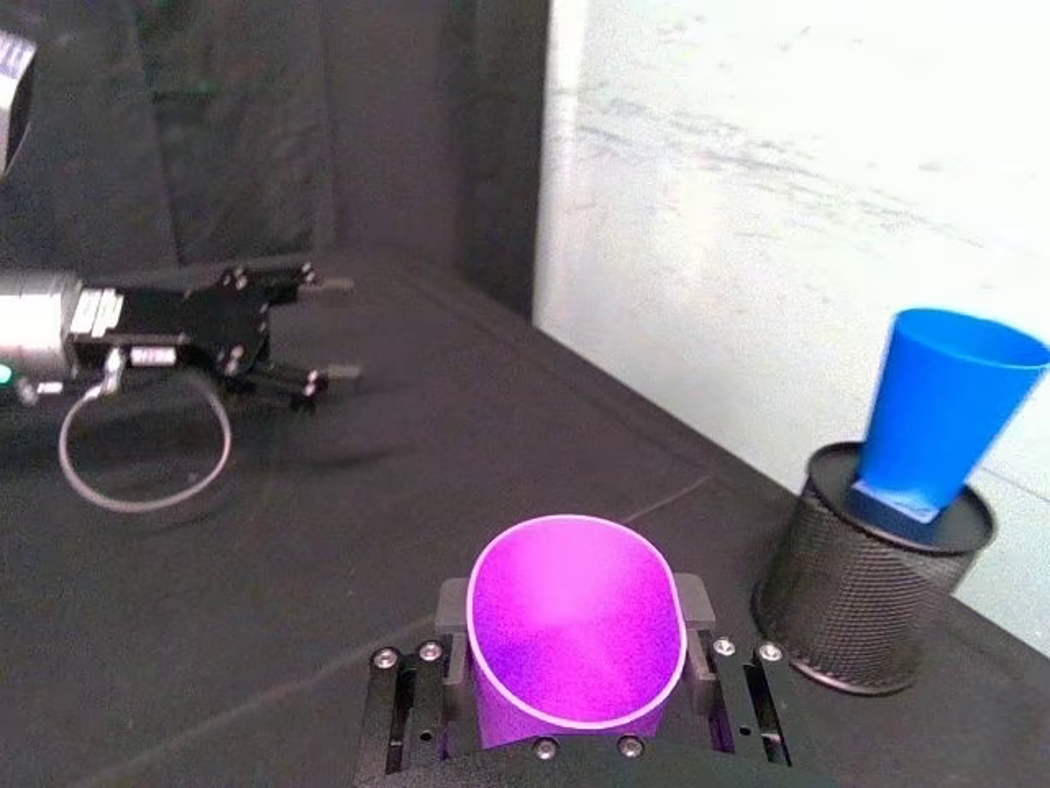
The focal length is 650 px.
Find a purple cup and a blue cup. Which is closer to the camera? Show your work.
Purple cup: at (575, 611), depth ≈ 17.3 cm
Blue cup: at (960, 373), depth ≈ 26.4 cm
Depths: 17.3 < 26.4
Closer: purple cup
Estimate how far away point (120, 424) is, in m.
0.468
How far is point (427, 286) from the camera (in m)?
0.755
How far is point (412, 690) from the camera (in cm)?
13.8
